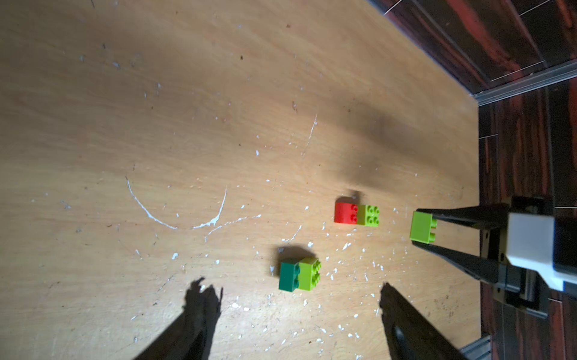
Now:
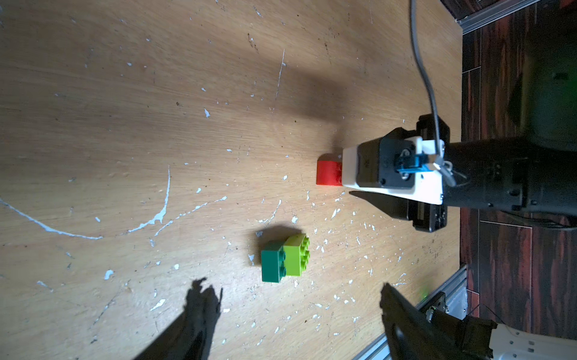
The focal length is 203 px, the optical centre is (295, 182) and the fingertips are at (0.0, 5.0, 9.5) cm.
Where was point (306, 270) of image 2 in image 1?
[315, 291]
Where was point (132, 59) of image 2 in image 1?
[218, 115]
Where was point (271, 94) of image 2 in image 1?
[303, 143]
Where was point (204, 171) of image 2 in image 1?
[249, 193]
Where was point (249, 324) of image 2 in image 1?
[262, 328]
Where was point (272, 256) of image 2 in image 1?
[289, 268]
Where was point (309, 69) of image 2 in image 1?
[334, 128]
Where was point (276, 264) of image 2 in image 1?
[292, 276]
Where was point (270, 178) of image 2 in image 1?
[295, 206]
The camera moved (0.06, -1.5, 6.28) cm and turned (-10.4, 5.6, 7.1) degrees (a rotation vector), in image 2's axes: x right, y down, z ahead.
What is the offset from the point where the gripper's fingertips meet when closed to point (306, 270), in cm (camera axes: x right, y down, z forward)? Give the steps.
In image 1: (315, 291)
Lens distortion: small
Corrected for the turn = (315, 291) rotated by (10.4, -5.6, -7.1) degrees = (304, 245)
Disparity in y = 245 - 270 = -25 px
Pixels from centre = 245 - 182 = 63 px
Depth = (focal length * move down - pixels from centre * move ahead) / disparity = (203 * (-1.5) - 63 * 6.28) / (-25) = (-304.5 - 395.64) / (-25) = -700.14 / (-25) = 28.0 cm
Right of the camera ≈ 1.6 cm
Down from the camera ≈ 11.4 cm
Offset = (right, down, depth) - fingertips = (1.6, 11.4, 28.0) - (0.0, 5.0, 9.5) = (1.6, 6.4, 18.5) cm
Would the fingertips close on that exact spot? no
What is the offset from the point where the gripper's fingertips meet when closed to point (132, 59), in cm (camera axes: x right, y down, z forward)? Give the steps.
In image 1: (218, 115)
Lens distortion: small
Corrected for the turn = (218, 115) rotated by (10.4, -5.6, -7.1) degrees = (176, 80)
Disparity in x = 176 - 132 = 44 px
Pixels from centre = 176 - 295 = -119 px
Depth = (focal length * move right - pixels from centre * move ahead) / disparity = (203 * 0.06 - (-119) * 6.28) / 44 = (12.18 - (-747.32)) / 44 = 759.5 / 44 = 17.3 cm
Right of the camera ≈ -14.0 cm
Down from the camera ≈ -10.0 cm
Offset = (right, down, depth) - fingertips = (-14.0, -10.0, 17.3) - (0.0, 5.0, 9.5) = (-14.0, -15.0, 7.8) cm
Would the fingertips close on that exact spot? no
